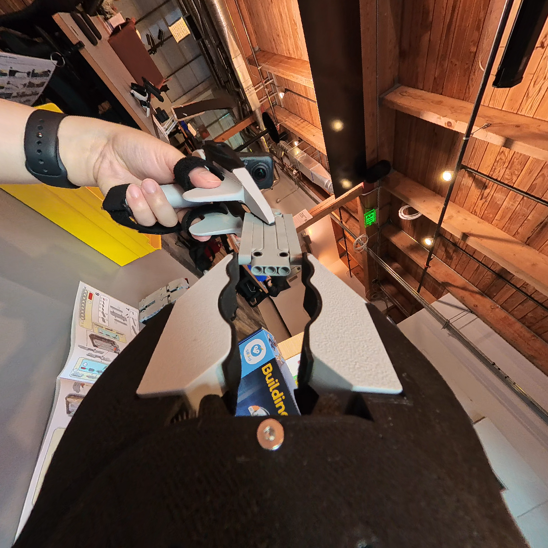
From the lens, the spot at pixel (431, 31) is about 221.6 cm away.
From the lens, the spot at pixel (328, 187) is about 457.5 cm away.
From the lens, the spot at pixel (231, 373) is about 7.3 cm away.
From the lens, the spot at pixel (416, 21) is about 228.7 cm away.
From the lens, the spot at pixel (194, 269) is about 318.7 cm away.
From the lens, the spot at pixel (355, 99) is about 276.9 cm away.
